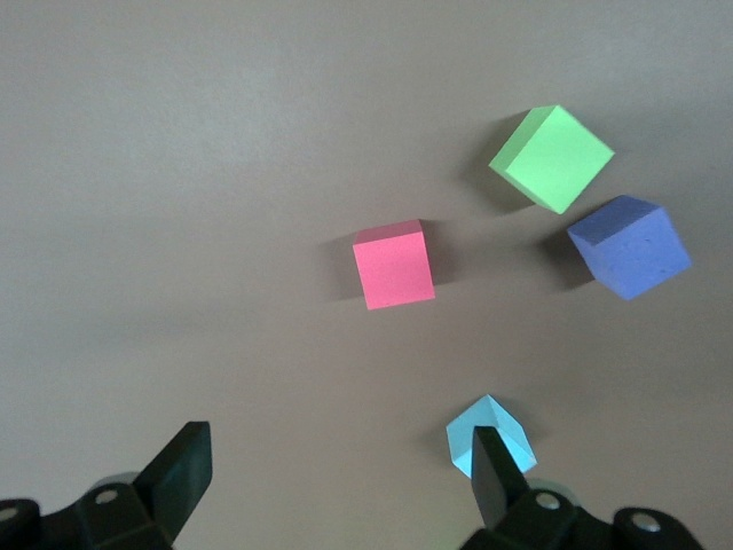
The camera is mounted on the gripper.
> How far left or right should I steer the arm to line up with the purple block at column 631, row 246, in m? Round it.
Right by 0.23 m.
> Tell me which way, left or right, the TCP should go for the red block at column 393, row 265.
Right.
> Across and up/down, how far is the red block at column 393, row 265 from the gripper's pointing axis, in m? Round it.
Right by 0.03 m; up by 0.06 m.
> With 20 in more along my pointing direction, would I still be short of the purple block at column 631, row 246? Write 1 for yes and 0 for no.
0
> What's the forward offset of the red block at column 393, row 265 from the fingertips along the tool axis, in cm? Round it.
22 cm.
